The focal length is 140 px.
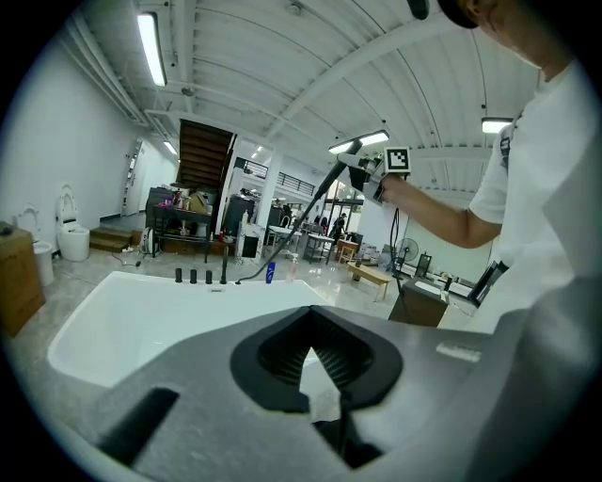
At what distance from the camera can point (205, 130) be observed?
8.122ft

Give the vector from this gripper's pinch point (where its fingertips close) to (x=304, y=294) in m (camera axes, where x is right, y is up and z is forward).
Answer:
(-0.008, -0.389, 0.972)

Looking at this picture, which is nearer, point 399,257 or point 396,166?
point 396,166

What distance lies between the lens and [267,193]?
3.099 metres

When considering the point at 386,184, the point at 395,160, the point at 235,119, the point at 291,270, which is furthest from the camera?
the point at 235,119

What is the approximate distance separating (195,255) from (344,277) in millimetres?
3382

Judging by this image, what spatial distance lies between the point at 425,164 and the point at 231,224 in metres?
4.419

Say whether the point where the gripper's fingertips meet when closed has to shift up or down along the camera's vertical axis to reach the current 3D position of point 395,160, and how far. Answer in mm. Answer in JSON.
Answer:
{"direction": "up", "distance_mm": 246}

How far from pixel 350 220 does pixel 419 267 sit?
323.8 cm

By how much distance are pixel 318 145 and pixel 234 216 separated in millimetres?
2542

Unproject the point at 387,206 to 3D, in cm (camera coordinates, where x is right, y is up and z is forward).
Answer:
(360.7, 138.1, 563.6)

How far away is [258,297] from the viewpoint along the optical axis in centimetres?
89.2

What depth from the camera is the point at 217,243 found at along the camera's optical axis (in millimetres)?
2698

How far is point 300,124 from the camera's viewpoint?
7.672ft

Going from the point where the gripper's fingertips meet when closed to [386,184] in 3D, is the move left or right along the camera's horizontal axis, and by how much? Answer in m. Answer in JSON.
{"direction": "right", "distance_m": 0.211}

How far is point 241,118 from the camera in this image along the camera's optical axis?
89.26 inches

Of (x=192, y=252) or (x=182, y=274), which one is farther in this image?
(x=192, y=252)

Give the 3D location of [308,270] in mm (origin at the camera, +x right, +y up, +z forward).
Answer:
(91, -781, 3371)

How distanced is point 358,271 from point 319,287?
2.867ft

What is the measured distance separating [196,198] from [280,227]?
7.153 ft

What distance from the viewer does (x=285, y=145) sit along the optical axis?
3.044 metres

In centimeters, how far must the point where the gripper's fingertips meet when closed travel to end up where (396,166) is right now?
36.9

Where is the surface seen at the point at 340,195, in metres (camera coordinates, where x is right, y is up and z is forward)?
(1.561, 1.880, 5.989)

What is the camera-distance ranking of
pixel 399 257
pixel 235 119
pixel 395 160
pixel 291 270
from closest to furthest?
1. pixel 395 160
2. pixel 291 270
3. pixel 235 119
4. pixel 399 257

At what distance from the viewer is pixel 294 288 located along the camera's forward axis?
114.0cm

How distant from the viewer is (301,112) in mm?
1978

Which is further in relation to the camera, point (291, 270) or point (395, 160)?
point (291, 270)
